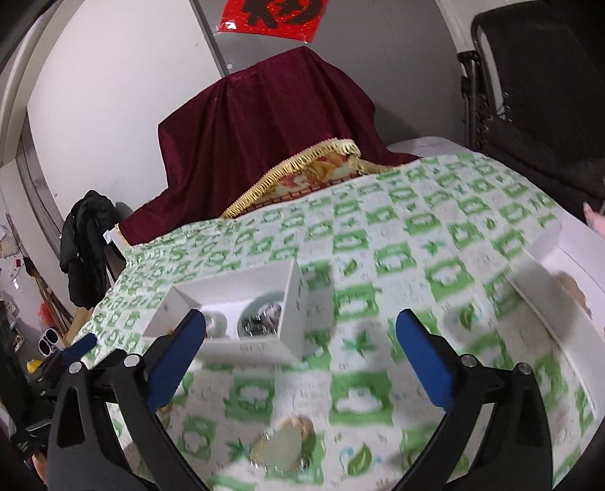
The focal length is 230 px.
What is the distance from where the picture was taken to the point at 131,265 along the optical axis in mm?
577

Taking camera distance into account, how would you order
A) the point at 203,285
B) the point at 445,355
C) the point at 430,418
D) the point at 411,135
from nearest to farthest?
the point at 445,355 → the point at 430,418 → the point at 203,285 → the point at 411,135

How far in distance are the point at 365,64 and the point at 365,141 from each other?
38.2cm

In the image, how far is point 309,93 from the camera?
36.1cm

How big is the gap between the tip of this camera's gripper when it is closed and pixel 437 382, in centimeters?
8.3

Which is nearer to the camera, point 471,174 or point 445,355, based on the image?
point 445,355

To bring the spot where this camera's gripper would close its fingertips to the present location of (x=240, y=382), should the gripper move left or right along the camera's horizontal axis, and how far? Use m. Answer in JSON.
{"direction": "left", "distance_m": 0.055}

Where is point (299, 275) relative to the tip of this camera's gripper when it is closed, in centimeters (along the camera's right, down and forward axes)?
(-0.3, -0.8, 10.1)

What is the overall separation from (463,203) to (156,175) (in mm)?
1026

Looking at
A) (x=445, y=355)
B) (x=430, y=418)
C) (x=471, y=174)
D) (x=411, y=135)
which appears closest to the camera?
(x=445, y=355)

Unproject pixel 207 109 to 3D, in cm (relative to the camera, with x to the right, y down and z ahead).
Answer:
(-19.5, -28.6, 39.3)

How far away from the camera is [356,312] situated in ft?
0.66

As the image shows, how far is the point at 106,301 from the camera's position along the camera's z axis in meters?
0.44

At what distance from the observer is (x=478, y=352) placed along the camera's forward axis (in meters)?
0.12

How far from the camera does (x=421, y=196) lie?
12.50 inches

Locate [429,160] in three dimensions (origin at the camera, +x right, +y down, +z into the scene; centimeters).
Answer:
(25.1, -16.9, 38.2)

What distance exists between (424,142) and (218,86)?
544mm

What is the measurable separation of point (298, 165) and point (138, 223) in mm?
467

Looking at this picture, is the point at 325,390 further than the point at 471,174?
No

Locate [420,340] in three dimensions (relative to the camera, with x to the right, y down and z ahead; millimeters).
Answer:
(50, 39, 82)

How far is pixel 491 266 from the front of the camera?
0.17 m

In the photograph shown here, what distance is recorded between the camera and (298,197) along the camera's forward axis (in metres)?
0.51

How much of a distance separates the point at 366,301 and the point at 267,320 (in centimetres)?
10.1

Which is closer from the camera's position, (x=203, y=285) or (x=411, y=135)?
(x=203, y=285)

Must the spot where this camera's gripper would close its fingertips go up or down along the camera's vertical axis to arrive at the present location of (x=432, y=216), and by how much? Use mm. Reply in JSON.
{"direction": "up", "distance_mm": 76}

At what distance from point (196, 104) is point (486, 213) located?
21.87 inches

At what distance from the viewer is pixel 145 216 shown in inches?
20.30
